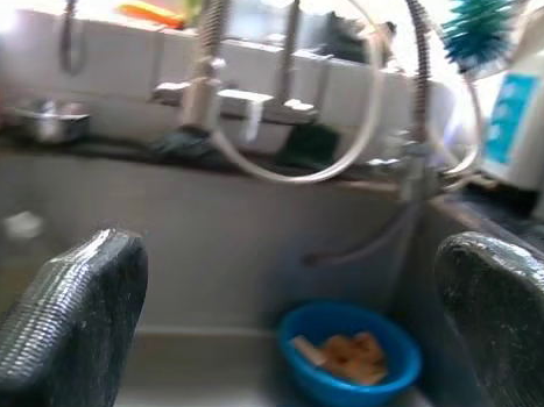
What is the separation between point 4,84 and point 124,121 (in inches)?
5.24

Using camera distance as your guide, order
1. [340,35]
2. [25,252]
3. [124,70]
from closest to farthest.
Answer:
[25,252]
[124,70]
[340,35]

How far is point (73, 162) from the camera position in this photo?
0.486m

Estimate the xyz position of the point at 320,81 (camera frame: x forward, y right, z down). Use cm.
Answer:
(56.2, 5.9, -14.6)

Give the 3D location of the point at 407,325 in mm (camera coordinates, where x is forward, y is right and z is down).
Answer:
(594, 174, 157)

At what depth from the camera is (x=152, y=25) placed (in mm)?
535

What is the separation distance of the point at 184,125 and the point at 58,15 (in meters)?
0.301

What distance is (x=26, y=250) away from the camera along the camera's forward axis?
46.4 centimetres

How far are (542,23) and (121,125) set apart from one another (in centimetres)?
48.0

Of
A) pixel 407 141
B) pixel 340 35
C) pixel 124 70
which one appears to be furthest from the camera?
pixel 340 35

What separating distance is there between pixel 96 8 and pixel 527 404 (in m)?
0.566

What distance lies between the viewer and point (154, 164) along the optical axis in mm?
506

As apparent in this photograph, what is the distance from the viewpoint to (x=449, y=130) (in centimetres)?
60.7

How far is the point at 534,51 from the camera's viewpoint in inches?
20.78

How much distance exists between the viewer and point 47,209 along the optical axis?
0.498 m

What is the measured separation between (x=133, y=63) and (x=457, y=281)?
50.9cm

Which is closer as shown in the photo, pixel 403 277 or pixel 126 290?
pixel 126 290

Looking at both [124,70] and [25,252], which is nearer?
[25,252]

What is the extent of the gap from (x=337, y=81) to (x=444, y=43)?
16.8 centimetres

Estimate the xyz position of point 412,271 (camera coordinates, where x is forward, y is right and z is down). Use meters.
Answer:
(0.594, 0.181, 0.088)

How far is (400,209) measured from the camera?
1.968 feet

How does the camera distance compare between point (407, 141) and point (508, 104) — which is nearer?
point (407, 141)

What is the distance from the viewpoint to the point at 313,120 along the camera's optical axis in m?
0.553
